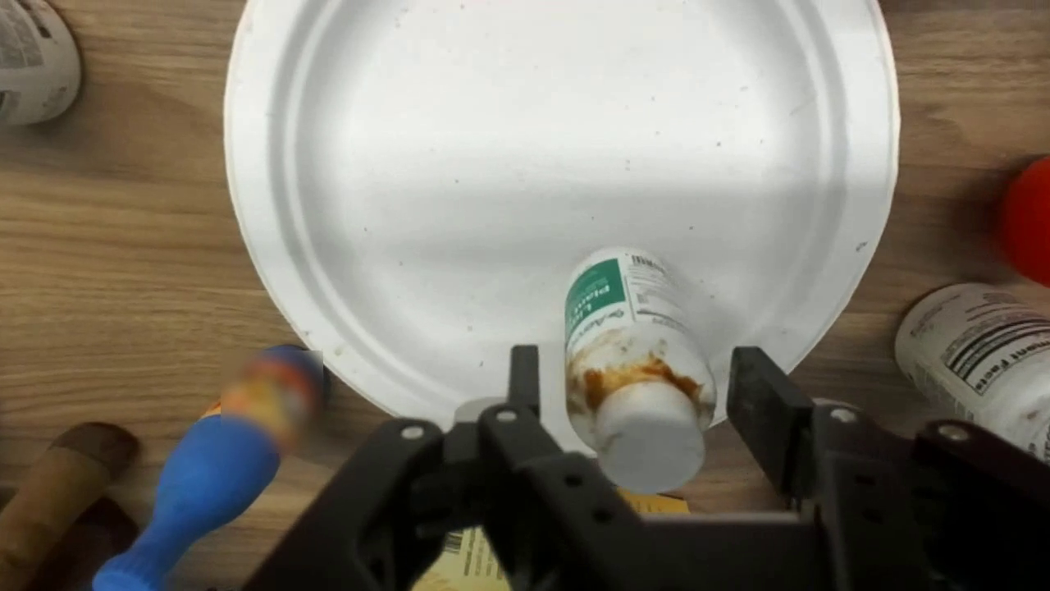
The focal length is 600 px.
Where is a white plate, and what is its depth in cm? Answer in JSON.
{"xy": [476, 138], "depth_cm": 21.3}
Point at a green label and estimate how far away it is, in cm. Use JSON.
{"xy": [595, 292], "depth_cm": 19.3}
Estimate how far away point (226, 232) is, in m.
0.23
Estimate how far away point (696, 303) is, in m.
0.23
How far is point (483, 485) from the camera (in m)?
0.12
